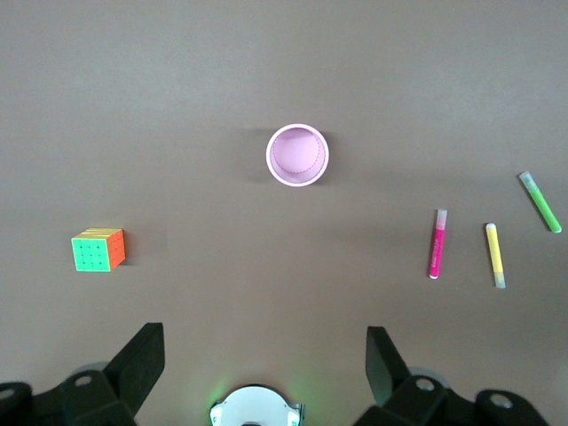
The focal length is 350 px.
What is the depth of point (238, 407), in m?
0.706
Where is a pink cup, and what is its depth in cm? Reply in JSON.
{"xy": [296, 150], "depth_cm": 58.1}
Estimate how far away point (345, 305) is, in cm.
66.6
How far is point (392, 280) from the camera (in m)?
0.652
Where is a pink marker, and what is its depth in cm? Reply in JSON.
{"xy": [442, 213], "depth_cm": 61.3}
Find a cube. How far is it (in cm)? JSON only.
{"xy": [99, 246], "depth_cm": 57.3}
